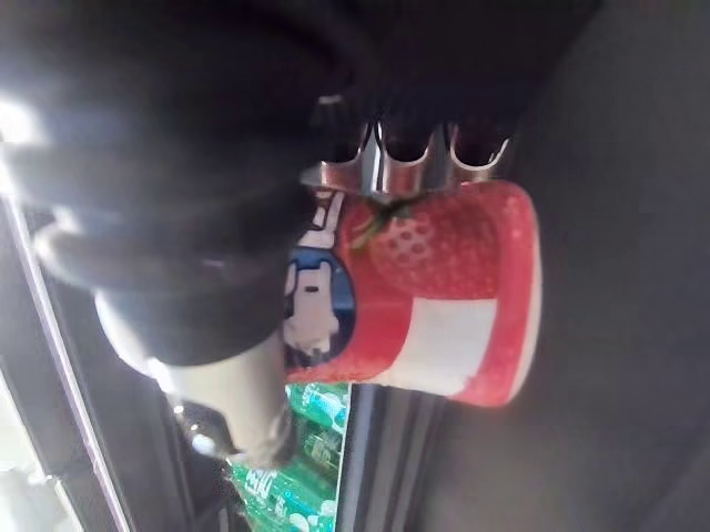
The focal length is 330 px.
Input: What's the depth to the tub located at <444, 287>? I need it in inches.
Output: Estimated at 3.2 inches.
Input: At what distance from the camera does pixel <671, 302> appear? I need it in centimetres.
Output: About 15.4 centimetres.
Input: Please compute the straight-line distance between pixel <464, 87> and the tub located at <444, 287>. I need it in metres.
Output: Around 0.043 metres.
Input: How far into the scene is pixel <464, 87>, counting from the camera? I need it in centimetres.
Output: The camera is 6.7 centimetres from pixel <464, 87>.
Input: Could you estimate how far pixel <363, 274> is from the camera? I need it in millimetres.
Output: Depth: 82 millimetres.
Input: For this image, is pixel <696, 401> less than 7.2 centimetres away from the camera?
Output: no
